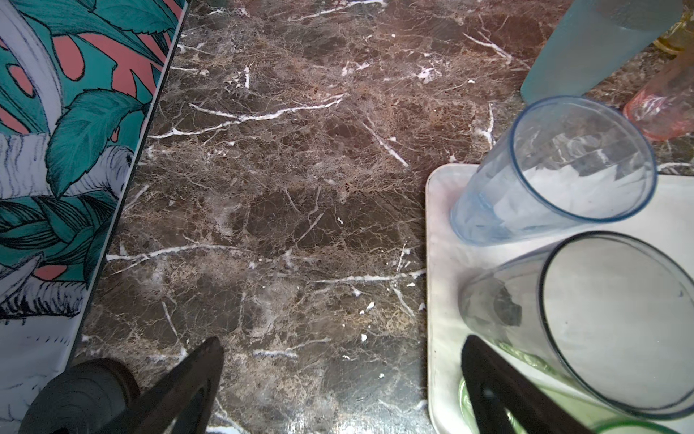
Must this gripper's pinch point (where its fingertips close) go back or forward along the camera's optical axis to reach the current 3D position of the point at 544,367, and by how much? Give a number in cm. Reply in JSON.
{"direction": "forward", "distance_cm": 4.5}

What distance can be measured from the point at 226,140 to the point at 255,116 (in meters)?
0.052

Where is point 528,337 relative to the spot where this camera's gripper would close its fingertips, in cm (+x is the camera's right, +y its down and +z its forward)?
(11.0, 1.8, 4.7)

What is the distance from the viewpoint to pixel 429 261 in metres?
0.273

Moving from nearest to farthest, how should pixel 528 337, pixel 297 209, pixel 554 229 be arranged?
pixel 528 337 < pixel 554 229 < pixel 297 209

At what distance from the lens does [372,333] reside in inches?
10.17

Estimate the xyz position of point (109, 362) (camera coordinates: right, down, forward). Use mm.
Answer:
(-246, 154, 261)

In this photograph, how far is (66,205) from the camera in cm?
30.9

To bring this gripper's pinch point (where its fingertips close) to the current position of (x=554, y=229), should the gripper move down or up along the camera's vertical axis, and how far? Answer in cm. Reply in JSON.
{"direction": "up", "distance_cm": 3.8}

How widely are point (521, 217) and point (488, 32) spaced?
343 millimetres

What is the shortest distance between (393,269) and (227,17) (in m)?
0.468

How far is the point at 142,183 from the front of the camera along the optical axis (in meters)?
0.330

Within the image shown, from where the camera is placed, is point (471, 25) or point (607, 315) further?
point (471, 25)

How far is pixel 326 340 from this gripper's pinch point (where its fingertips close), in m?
0.184

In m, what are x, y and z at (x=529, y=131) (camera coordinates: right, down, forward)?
(0.139, -0.053, 0.178)

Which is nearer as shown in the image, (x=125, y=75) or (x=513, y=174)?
(x=513, y=174)

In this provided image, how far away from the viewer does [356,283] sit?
0.274 metres

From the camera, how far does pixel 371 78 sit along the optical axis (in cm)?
35.8

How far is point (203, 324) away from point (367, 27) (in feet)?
1.485

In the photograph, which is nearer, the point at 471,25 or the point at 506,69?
the point at 506,69

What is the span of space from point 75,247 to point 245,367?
27.9cm

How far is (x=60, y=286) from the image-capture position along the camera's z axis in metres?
0.307

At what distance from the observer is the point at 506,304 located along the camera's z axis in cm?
16.1

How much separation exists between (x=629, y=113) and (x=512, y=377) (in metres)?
0.429

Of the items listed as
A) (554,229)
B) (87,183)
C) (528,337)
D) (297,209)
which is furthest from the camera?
(87,183)

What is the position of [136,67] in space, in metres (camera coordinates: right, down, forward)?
(-0.333, -0.218, 0.399)

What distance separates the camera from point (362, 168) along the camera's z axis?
316 millimetres
